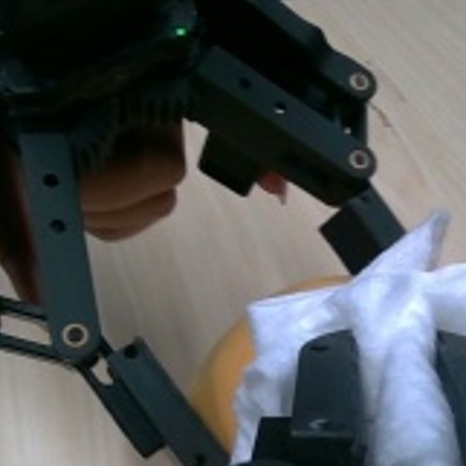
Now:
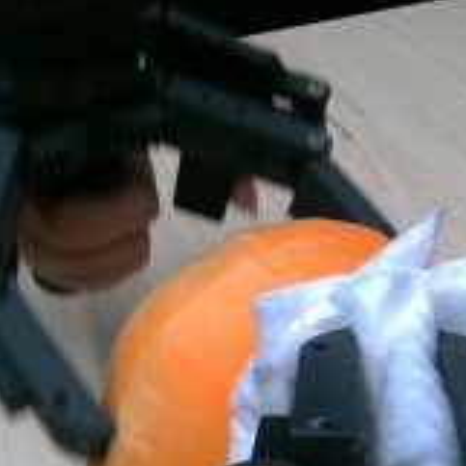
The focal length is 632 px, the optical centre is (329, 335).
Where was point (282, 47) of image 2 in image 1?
[323, 19]
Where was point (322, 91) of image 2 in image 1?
moved
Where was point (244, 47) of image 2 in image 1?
moved
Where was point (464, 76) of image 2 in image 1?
out of view
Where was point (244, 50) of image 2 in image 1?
moved
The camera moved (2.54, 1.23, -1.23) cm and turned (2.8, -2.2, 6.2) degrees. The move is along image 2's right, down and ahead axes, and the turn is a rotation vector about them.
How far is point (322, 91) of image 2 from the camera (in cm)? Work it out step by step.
Same point in image 1: it moved, so can't triangulate
Depth by eye ≈ 19.8 cm
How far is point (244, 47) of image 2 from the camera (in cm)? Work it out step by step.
Same point in image 1: it moved, so can't triangulate
Depth by eye ≈ 19.1 cm
